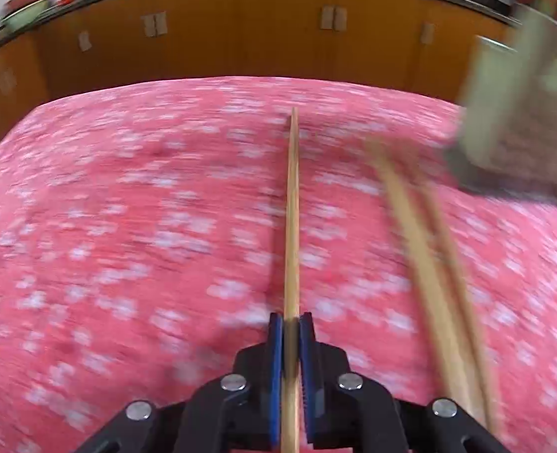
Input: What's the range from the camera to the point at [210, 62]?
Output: 47.4 in
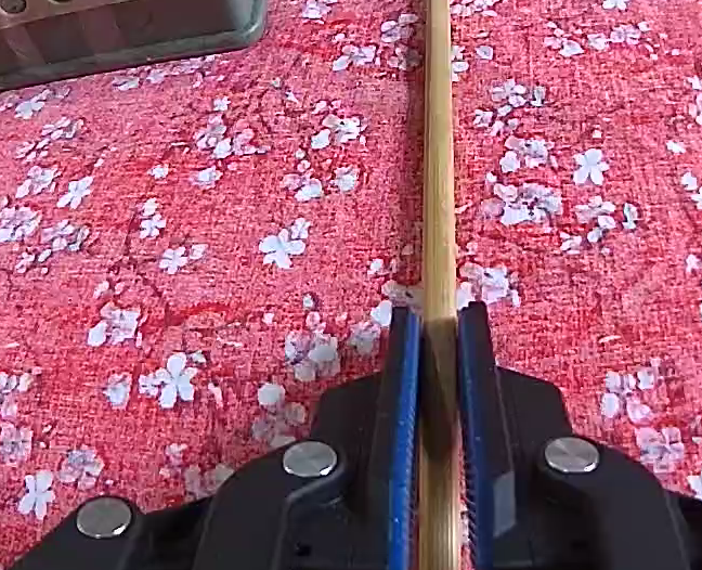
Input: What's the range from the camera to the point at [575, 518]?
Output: 2.8 in
